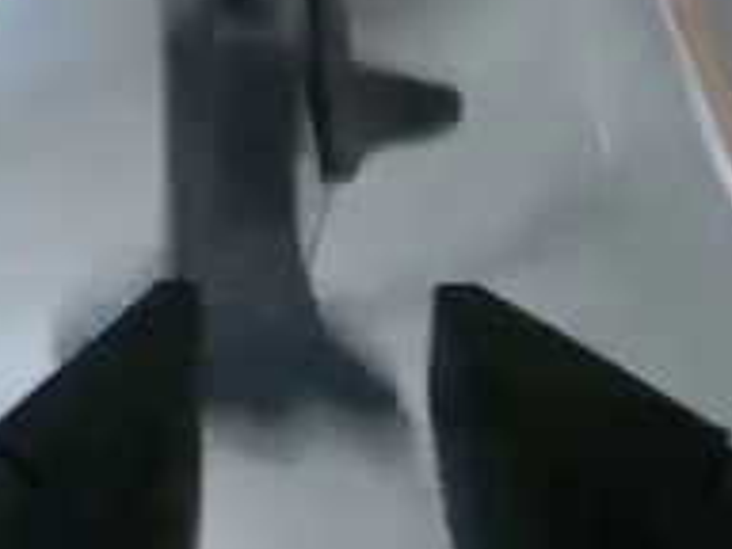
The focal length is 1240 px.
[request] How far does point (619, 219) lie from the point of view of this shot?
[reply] 7.8 in or so.
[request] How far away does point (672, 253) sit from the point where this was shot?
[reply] Around 7.9 in.
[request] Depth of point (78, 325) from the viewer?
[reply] 8.0 in from the camera.
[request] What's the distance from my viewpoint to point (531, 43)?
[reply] The camera is 7.0 in from point (531, 43).
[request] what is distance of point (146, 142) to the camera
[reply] Around 7.3 in.
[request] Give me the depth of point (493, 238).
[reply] Somewhere near 7.8 in.
